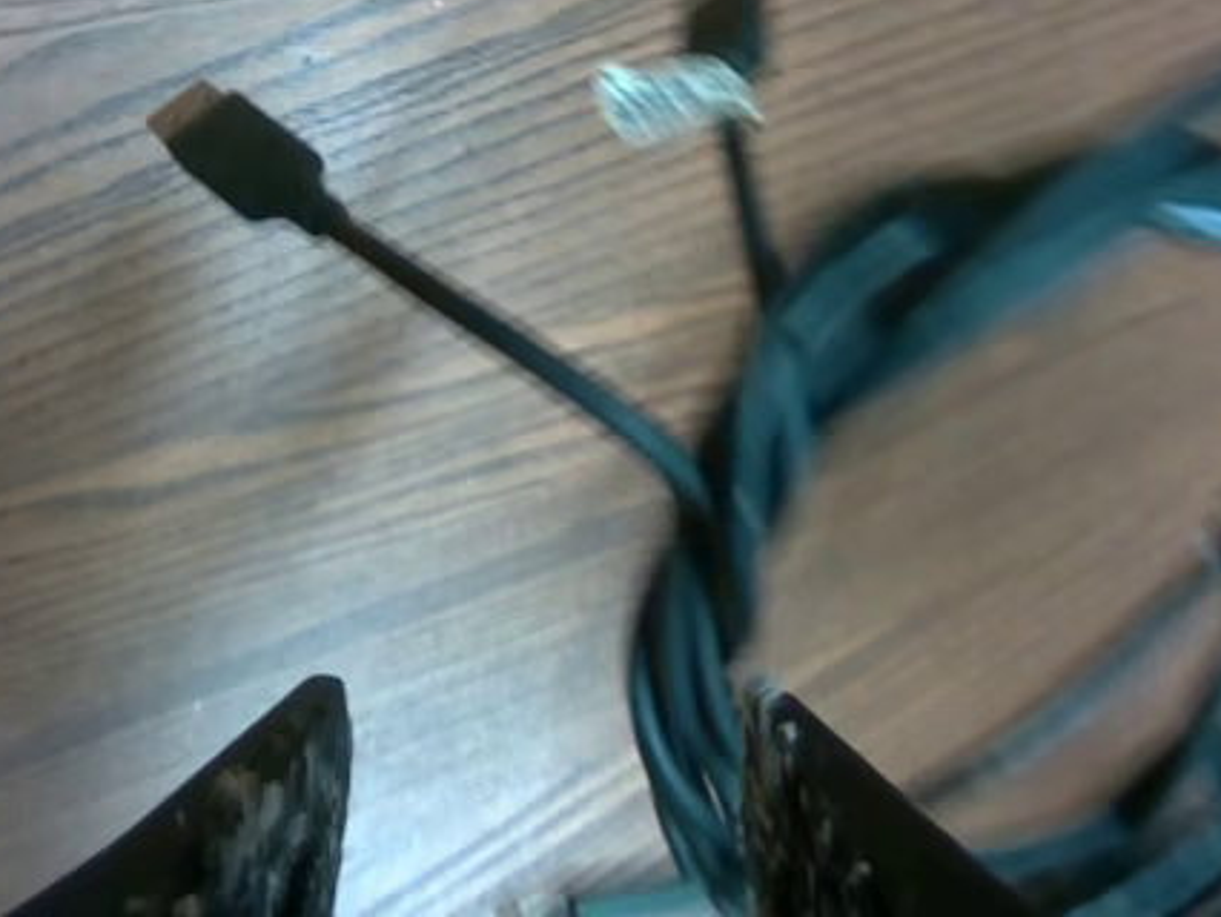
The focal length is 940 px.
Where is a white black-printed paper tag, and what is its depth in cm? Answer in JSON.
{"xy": [669, 98], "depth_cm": 32.7}
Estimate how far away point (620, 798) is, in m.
0.36
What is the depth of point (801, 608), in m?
0.38
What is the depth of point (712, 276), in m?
0.34
